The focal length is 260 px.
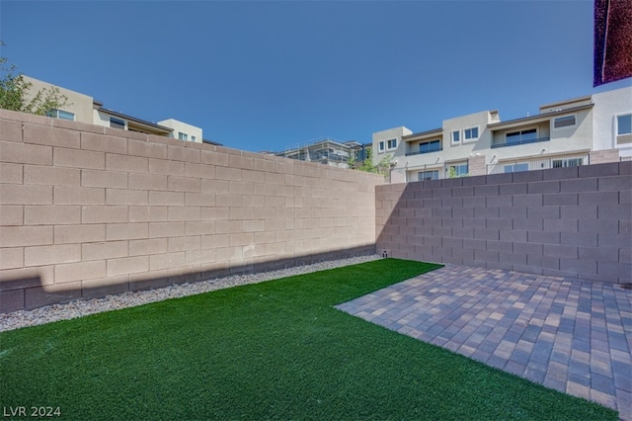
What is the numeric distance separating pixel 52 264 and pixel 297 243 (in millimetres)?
3671

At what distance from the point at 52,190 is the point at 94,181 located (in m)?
0.39

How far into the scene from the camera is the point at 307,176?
5.68 meters

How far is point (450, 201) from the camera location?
5902 millimetres

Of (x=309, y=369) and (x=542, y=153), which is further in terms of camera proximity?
(x=542, y=153)

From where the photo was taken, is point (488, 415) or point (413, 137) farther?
point (413, 137)

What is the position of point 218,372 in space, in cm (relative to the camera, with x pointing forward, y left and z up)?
(185, 70, -115)

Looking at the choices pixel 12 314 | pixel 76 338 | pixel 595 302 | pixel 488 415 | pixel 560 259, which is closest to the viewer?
pixel 488 415

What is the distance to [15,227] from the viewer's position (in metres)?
2.79

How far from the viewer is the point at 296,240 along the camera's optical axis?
550cm

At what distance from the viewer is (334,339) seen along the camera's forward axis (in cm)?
236

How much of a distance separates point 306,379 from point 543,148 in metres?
20.2

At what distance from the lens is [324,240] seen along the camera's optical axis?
19.8 feet

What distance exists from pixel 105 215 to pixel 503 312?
16.6ft

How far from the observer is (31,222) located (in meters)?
2.87

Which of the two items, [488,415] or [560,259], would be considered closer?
[488,415]

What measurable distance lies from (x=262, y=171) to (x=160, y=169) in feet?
5.57

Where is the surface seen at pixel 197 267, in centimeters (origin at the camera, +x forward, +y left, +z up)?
(414, 191, -91)

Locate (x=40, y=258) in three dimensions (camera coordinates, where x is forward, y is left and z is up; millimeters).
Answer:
(2934, 3126, -544)

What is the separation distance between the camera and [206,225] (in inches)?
166

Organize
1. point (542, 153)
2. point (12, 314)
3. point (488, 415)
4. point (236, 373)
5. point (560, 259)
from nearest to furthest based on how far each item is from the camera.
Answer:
1. point (488, 415)
2. point (236, 373)
3. point (12, 314)
4. point (560, 259)
5. point (542, 153)

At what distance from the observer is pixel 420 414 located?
145 centimetres

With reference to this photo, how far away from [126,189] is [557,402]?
468 cm
